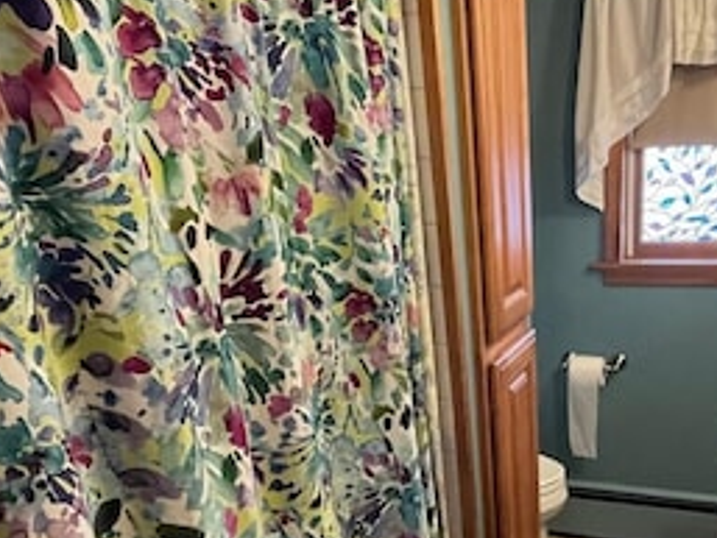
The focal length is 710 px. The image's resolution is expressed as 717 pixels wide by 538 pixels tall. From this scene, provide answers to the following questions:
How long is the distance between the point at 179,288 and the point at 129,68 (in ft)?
0.75

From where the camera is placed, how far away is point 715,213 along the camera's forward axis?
2.39 metres

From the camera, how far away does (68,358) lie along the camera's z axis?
2.45 ft

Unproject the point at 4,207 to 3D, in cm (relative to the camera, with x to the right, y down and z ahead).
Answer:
(-27, -4, 65)

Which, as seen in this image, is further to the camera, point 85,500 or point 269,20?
point 269,20

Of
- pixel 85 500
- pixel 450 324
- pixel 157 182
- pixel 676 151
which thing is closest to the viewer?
pixel 85 500

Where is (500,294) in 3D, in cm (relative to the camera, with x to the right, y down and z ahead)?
(32, 6, 156)

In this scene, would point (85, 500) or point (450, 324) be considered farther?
point (450, 324)

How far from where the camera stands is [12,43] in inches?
27.8

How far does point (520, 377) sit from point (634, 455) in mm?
1204

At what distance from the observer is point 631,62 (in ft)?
7.68

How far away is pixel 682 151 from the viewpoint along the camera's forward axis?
243 cm

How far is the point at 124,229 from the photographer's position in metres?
0.74

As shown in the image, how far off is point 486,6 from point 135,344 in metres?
1.06

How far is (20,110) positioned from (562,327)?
2228 millimetres

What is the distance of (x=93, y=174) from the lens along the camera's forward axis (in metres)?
0.72

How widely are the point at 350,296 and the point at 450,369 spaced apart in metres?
0.35

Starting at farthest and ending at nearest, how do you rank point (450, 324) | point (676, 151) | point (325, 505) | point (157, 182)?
point (676, 151) → point (450, 324) → point (325, 505) → point (157, 182)

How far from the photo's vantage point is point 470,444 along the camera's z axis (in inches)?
56.9

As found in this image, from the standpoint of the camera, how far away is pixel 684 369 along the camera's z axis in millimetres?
2407

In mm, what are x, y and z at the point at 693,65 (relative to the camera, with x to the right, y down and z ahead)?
(1082, -635, 2271)

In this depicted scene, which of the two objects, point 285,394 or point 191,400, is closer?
point 191,400

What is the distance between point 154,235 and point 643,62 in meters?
2.01
